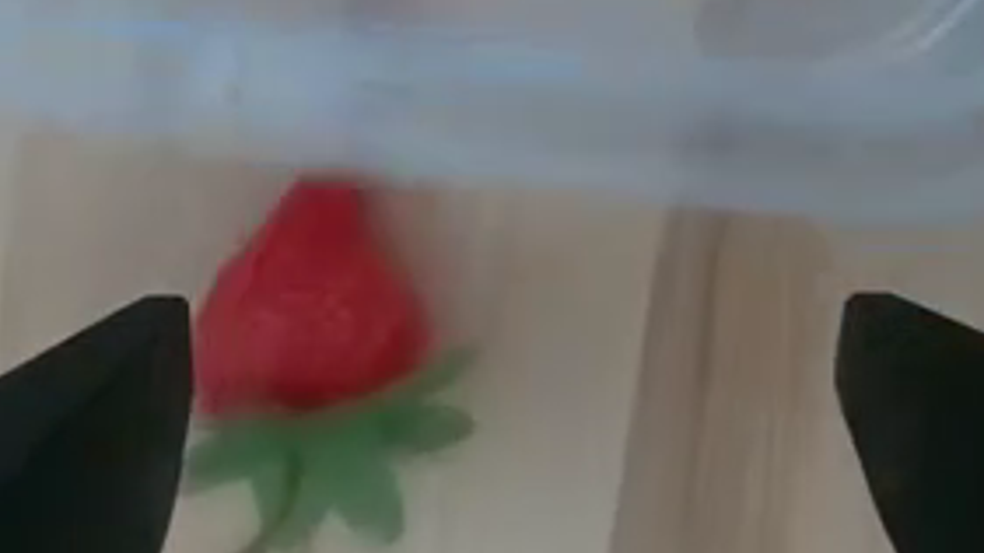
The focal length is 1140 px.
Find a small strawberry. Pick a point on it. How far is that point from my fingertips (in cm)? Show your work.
Where the fingertips would meet: at (527, 356), depth ≈ 11.0 cm
Small strawberry: at (323, 379), depth ≈ 15.8 cm
Forward = object depth − fingertip depth = 15.8 − 11.0 = 4.8 cm
Right of the fingertips ≈ -2.4 cm
Down from the fingertips ≈ 1.2 cm
Straight-line distance = √(forward² + right² + down²) = √(4.8² + (-2.4)² + 1.2²) = 5.5 cm
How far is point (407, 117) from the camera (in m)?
0.16
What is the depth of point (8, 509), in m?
0.07
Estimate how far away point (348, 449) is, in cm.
16.1
